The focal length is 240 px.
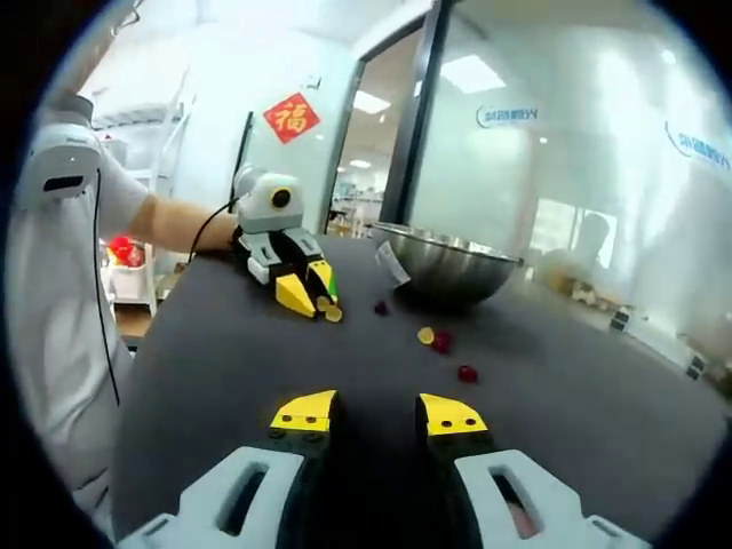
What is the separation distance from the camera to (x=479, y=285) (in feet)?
0.82

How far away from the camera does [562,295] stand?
1.596 ft

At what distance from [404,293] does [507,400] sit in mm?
218

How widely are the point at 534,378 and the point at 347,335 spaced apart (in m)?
0.17

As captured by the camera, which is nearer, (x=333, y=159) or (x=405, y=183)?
(x=405, y=183)

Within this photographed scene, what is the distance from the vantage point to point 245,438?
7.9 cm

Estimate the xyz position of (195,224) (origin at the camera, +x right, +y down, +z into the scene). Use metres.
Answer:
(-0.282, -0.087, 0.290)

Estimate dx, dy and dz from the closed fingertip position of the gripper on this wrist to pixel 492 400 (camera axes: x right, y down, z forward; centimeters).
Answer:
(6.9, 2.9, 1.2)

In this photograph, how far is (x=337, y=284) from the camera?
0.32 meters

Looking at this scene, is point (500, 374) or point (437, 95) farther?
point (437, 95)

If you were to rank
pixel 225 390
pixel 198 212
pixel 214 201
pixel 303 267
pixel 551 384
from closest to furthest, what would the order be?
pixel 225 390 < pixel 551 384 < pixel 303 267 < pixel 198 212 < pixel 214 201

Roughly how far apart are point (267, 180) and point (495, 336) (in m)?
0.31

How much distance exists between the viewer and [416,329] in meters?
0.23

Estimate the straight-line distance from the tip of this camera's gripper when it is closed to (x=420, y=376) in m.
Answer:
0.04

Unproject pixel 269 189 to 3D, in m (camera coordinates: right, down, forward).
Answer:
(-0.117, -0.099, 0.232)

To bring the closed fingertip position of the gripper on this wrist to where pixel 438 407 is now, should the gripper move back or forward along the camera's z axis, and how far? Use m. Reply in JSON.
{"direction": "back", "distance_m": 0.037}

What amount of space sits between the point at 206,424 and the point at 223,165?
76.31 inches

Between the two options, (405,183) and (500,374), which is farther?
(405,183)

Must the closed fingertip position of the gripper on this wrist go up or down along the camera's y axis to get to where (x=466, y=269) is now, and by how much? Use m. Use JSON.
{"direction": "up", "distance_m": 0.067}

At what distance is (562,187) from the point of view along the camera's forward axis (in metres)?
0.46

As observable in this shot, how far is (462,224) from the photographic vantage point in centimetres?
76.2

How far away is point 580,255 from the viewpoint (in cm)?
44.2

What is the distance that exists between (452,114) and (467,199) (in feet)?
1.22

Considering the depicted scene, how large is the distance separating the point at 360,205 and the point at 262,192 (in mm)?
1843

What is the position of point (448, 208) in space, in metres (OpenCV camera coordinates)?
(0.256, -0.256, 0.808)

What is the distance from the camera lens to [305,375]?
5.39 inches

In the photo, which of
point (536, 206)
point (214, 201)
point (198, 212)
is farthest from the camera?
point (214, 201)
